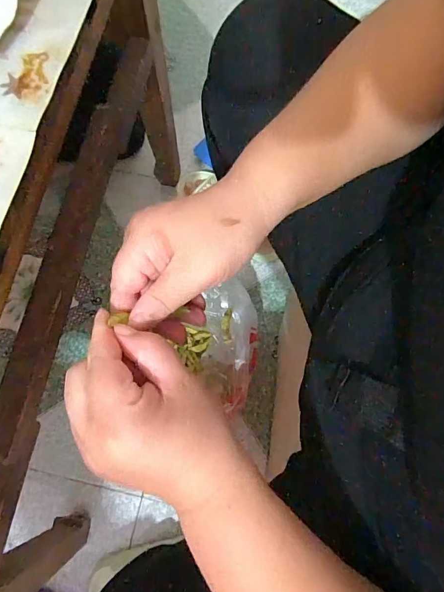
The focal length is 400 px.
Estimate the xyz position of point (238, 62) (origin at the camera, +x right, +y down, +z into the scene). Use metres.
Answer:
(0.015, -0.222, 0.384)

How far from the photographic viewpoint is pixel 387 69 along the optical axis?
0.863 ft

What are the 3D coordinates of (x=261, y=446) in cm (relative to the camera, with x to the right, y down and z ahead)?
(6.7, 26.2, 67.6)

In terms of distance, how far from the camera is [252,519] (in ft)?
0.66

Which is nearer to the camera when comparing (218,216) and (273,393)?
(218,216)

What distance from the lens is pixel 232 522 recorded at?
0.20 meters

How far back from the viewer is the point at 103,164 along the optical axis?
527 mm

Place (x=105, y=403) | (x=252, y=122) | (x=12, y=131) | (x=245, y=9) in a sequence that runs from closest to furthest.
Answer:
1. (x=105, y=403)
2. (x=12, y=131)
3. (x=245, y=9)
4. (x=252, y=122)

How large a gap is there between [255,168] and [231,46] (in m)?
0.21

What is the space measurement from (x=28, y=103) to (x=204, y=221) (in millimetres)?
146

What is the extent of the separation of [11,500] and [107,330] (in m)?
0.25

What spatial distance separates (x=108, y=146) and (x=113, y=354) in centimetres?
40.3

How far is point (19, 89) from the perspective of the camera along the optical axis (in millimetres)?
259

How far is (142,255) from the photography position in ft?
0.74

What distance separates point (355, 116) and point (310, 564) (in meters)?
0.26

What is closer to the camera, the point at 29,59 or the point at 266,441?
the point at 29,59

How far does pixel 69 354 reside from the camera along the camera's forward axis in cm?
73.8

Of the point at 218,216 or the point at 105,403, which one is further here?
the point at 218,216

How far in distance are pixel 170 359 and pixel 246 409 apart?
1.691 ft

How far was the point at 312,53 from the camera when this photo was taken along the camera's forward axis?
37.5cm

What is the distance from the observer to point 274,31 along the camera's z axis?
1.203 feet

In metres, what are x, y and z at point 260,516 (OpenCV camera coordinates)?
(0.020, 0.114, 0.202)

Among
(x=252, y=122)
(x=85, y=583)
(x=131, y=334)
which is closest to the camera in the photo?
(x=131, y=334)
